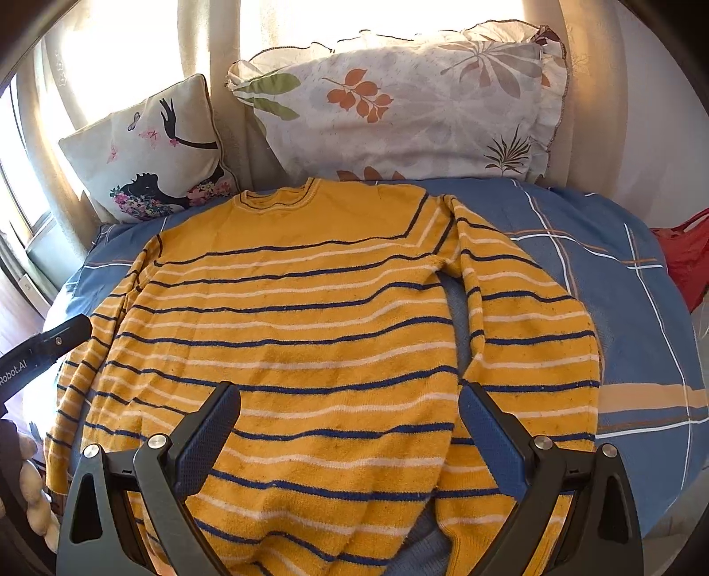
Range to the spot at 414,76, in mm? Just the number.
246
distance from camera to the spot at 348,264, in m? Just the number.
0.272
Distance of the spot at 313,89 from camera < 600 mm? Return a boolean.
true
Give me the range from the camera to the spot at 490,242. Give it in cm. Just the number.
24.1
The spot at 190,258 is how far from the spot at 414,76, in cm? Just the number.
38.2
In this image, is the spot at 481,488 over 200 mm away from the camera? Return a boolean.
false
